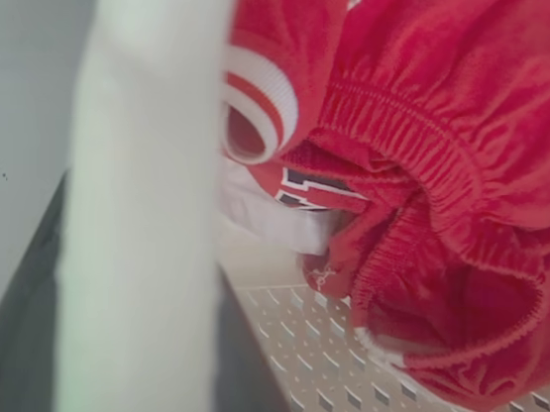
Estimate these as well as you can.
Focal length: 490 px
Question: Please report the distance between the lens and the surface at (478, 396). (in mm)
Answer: Maybe 252 millimetres.

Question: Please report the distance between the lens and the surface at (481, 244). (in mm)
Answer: Maybe 227 millimetres.

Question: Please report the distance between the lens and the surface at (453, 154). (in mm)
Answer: Maybe 195 millimetres.

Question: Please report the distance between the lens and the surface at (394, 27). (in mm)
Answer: Maybe 180 millimetres.

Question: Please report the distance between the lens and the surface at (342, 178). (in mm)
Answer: Maybe 218 millimetres.

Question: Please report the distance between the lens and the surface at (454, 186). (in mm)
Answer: Maybe 204 millimetres.

